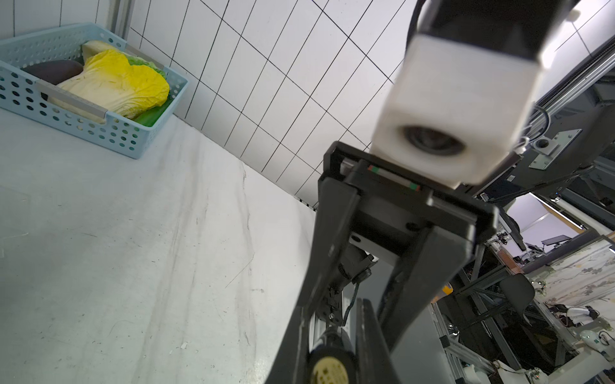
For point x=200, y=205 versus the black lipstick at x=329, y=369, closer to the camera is the black lipstick at x=329, y=369.
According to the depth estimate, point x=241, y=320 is 0.36 m from the camera.
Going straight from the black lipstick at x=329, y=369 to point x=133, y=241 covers 0.40 m.
